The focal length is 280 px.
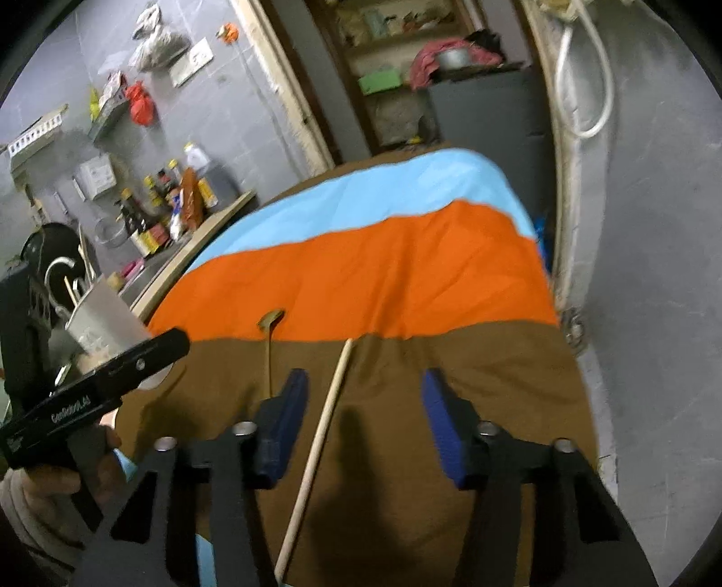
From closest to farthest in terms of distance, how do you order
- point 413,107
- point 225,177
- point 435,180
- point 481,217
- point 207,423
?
1. point 207,423
2. point 481,217
3. point 435,180
4. point 225,177
5. point 413,107

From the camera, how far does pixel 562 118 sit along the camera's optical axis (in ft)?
1.465

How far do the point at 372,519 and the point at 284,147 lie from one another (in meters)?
0.822

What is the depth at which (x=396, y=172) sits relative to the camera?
35.8 centimetres

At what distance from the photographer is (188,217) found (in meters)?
0.700

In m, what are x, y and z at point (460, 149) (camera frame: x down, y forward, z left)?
(-0.229, 0.346, -0.144)

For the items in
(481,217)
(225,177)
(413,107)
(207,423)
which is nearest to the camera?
(207,423)

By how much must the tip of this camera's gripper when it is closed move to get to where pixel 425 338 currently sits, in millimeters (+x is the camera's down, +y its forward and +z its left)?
(-14, 45, -39)

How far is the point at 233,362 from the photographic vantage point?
0.706 ft

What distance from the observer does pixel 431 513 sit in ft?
0.314

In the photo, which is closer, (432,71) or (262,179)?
(262,179)

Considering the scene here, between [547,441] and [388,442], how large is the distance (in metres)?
0.082

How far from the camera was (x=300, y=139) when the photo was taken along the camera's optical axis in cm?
65.4

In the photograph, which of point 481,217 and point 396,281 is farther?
point 481,217

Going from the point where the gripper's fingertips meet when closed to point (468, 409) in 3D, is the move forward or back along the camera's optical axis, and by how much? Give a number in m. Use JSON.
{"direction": "back", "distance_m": 0.044}

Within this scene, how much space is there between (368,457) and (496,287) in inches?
5.60

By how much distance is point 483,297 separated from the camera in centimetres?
18.2

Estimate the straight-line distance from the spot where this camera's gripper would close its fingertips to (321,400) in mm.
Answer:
48

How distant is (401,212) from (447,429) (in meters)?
0.253

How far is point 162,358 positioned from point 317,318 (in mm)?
124

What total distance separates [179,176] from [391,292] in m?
0.947

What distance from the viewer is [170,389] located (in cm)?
22.0

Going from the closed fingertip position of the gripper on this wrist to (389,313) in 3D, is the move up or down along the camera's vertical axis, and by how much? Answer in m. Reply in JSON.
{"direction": "up", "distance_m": 0.030}

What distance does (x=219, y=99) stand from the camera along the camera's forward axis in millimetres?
559

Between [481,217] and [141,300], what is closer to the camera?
[481,217]

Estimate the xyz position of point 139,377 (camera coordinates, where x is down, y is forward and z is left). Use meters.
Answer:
(0.043, 0.119, 0.131)

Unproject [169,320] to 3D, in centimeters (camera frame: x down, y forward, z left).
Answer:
(2.3, 32.6, 27.5)
